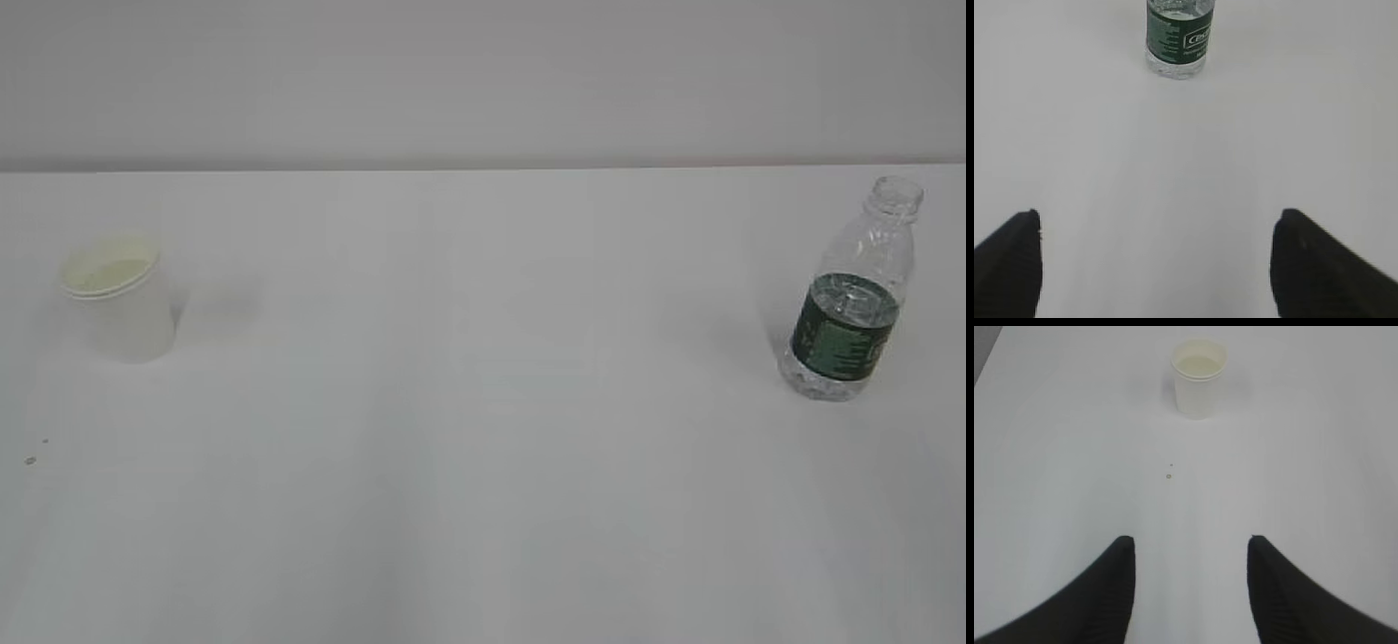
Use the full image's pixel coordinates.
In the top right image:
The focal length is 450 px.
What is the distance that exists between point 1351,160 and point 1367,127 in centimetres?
4.1

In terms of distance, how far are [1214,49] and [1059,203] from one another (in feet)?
0.700

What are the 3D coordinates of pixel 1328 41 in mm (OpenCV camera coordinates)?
(144, -120, 460)

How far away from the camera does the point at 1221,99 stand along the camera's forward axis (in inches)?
16.45

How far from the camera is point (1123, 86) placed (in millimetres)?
416

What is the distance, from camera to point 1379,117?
0.419m

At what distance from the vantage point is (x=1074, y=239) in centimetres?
34.6

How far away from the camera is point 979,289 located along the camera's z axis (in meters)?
0.081

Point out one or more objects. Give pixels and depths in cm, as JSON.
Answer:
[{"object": "bottle", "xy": [1179, 14], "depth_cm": 35.3}]

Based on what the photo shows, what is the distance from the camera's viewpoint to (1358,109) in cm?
42.2

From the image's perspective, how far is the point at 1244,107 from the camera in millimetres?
415

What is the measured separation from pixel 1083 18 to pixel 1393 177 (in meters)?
0.329

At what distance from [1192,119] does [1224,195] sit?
76mm

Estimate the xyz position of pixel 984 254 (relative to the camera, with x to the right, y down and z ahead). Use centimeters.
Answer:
(-4.1, 2.0, 9.1)

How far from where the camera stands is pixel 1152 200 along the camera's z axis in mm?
365
